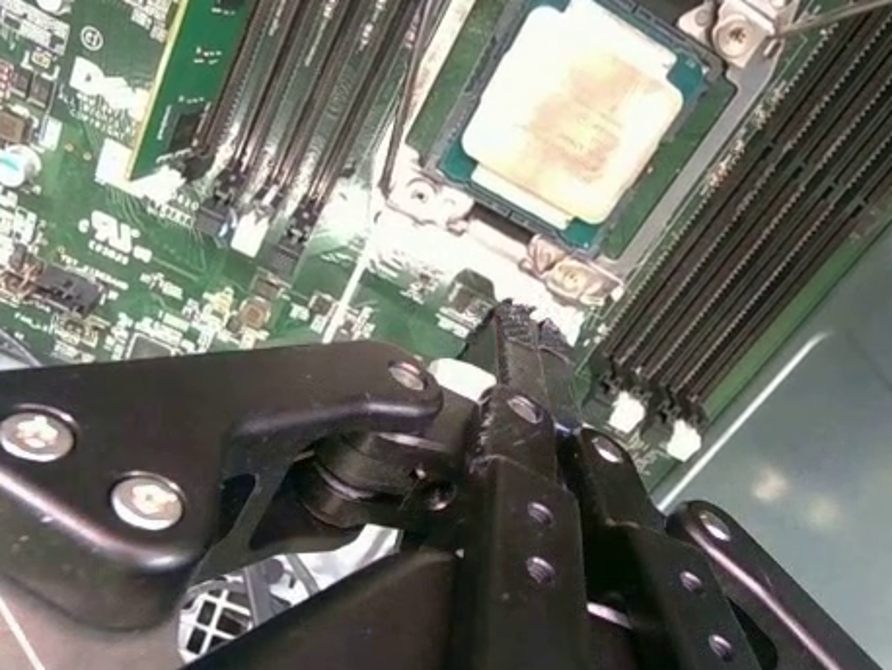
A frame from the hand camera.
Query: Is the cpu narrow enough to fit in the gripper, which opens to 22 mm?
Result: no
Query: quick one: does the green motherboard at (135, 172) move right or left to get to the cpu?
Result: right
